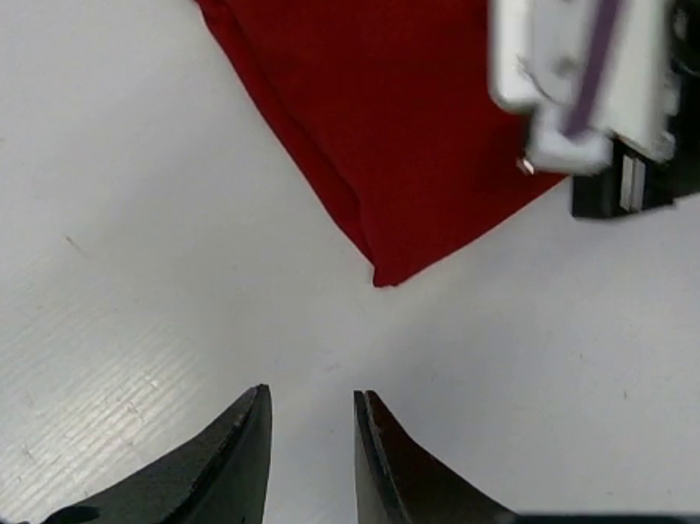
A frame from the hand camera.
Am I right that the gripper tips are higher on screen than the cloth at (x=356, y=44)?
no
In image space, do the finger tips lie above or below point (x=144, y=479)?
above
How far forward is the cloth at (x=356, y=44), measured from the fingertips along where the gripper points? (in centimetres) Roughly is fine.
about 26 cm
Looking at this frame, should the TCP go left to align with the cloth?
no
